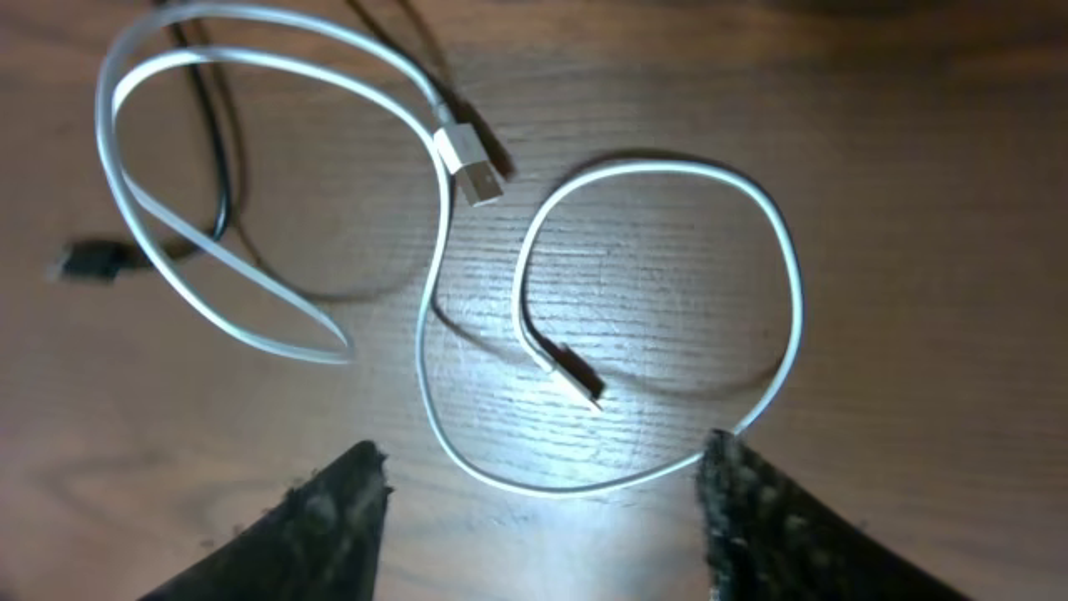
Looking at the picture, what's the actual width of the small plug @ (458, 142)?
approximately 1.3 cm
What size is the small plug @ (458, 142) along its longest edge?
approximately 2.7 cm
